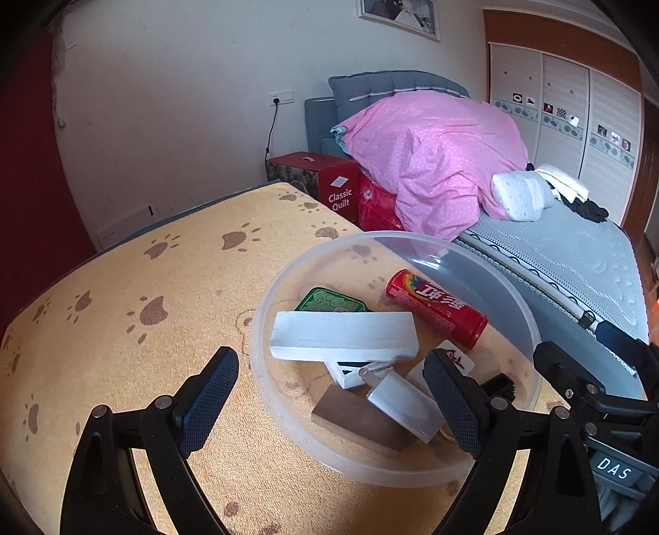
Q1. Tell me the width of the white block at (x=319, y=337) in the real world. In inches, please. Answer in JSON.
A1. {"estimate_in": 1.2}

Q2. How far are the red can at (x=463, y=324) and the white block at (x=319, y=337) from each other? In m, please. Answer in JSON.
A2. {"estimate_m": 0.110}

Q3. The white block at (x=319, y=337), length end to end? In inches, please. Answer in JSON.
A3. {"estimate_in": 3.5}

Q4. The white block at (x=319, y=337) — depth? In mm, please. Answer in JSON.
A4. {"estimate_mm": 151}

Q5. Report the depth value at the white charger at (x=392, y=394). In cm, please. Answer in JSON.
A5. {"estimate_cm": 12.3}

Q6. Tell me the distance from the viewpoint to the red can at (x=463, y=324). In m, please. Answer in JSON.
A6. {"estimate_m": 0.172}

